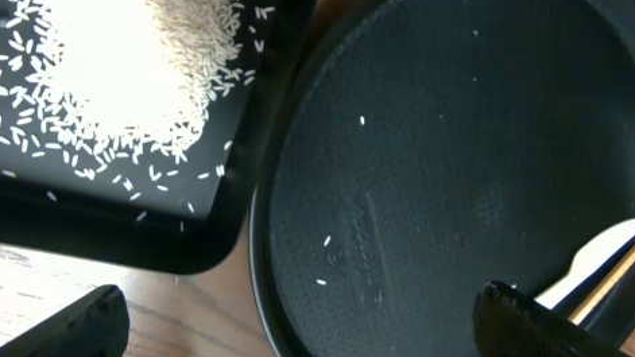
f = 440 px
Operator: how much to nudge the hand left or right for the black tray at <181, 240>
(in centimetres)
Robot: Left: 6.8 centimetres.
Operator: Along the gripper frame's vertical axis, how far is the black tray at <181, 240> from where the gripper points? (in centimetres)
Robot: Down: 8.2 centimetres.
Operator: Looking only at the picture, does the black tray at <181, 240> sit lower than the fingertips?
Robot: No.
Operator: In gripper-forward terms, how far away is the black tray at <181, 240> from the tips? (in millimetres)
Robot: Roughly 129 millimetres.
